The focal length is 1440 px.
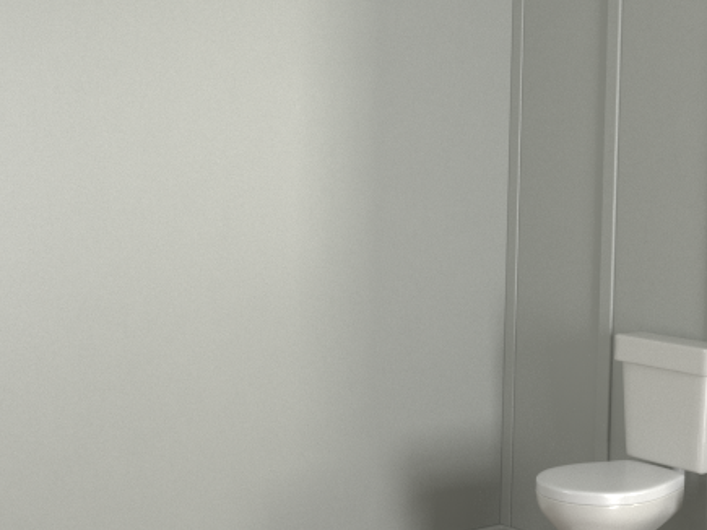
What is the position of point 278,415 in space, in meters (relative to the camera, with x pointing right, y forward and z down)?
(-0.21, 4.05, 0.42)

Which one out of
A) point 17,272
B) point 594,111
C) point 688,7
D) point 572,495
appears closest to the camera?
point 17,272

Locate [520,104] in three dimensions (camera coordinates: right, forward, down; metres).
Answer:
(0.52, 4.49, -0.50)

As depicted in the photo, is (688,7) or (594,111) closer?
(688,7)

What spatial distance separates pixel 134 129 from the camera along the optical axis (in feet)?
12.0

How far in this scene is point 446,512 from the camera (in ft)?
14.8

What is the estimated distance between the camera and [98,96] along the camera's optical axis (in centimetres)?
359

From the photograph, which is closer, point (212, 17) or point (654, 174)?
point (212, 17)

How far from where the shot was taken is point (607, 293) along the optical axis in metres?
4.25

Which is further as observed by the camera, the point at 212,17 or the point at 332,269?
the point at 332,269

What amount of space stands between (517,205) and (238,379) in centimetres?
112

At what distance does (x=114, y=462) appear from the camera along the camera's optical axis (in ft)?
12.2

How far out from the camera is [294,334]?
13.3 feet

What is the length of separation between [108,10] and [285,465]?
137 cm

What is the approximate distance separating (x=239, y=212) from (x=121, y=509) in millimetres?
847

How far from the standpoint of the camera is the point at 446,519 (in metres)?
4.50

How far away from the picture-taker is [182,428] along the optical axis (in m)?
3.85

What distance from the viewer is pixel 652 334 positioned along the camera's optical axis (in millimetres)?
4098

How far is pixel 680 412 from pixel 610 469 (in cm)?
24

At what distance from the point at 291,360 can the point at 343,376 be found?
0.20 meters

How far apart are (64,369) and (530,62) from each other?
5.81 feet

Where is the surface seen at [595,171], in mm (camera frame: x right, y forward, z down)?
(716, 4268, -278)

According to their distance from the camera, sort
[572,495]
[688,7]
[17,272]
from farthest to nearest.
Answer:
[688,7], [572,495], [17,272]
